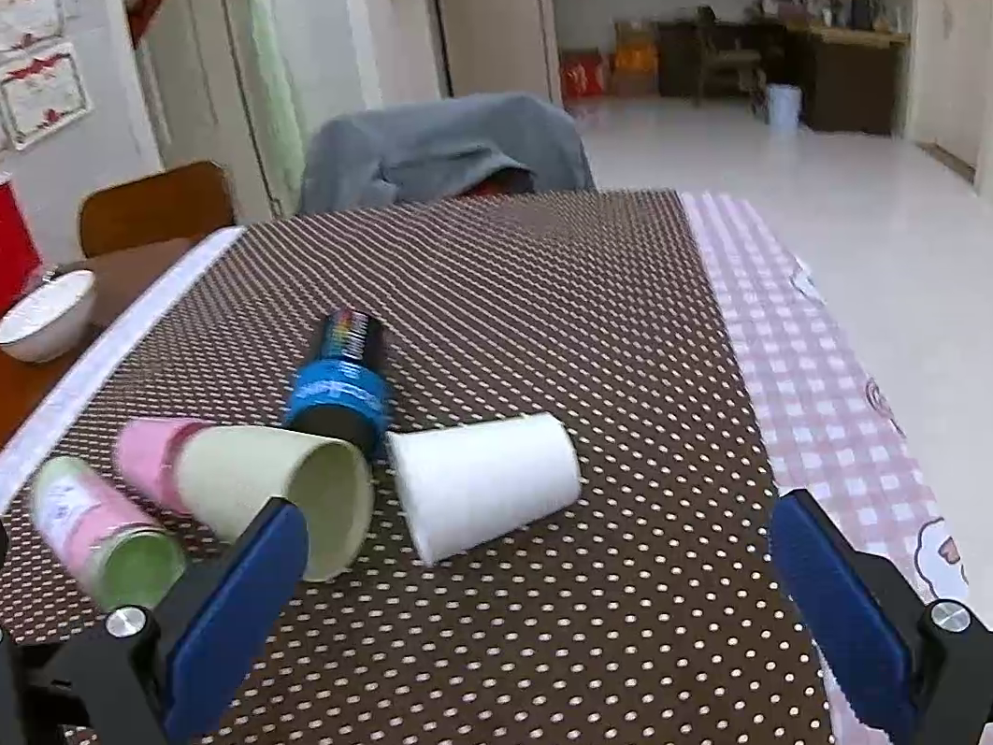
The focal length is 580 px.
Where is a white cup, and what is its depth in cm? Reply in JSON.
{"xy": [484, 485], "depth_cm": 27.4}
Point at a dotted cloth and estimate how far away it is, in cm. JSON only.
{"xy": [498, 695], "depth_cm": 22.7}
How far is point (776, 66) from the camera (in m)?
3.806
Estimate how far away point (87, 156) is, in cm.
108.0
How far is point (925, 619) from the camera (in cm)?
6.1
